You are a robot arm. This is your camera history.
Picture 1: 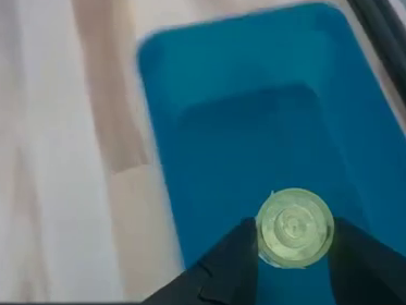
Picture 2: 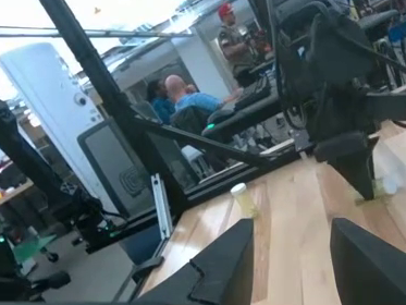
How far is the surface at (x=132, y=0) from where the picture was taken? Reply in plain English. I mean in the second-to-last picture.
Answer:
I'd estimate 32.3 cm.
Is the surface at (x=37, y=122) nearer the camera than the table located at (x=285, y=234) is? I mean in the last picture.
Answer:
no
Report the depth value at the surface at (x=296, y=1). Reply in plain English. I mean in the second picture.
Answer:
I'd say 43.9 cm.
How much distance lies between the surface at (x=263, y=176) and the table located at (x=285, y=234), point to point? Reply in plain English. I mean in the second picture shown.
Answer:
The distance is about 28.4 cm.
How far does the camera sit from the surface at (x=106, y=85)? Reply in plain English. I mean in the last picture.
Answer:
Roughly 78.0 cm.
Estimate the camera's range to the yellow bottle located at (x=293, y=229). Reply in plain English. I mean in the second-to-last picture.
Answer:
The depth is 9.6 cm.
